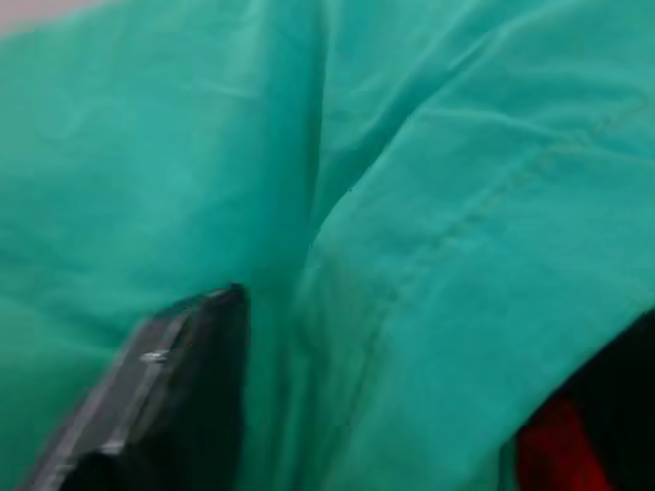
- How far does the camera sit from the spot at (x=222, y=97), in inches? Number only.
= 4.5
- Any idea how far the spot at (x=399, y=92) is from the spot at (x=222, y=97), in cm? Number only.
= 4.3
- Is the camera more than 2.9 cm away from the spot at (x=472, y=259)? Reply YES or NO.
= YES
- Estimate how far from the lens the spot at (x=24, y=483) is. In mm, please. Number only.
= 59
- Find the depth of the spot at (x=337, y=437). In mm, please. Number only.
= 79
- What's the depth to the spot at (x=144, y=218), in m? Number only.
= 0.104
